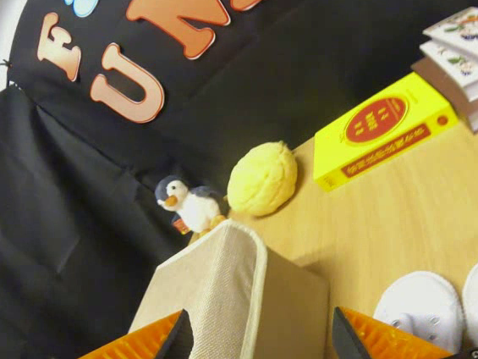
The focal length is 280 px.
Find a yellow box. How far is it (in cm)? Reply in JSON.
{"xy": [406, 113], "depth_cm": 39.8}
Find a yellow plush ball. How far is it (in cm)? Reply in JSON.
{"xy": [263, 172], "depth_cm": 54.0}
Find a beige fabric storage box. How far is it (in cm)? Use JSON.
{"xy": [252, 299], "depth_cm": 23.4}
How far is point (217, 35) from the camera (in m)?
0.611
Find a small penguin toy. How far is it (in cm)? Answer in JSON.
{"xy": [192, 201], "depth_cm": 75.4}
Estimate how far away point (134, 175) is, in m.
1.176
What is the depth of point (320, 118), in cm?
75.2
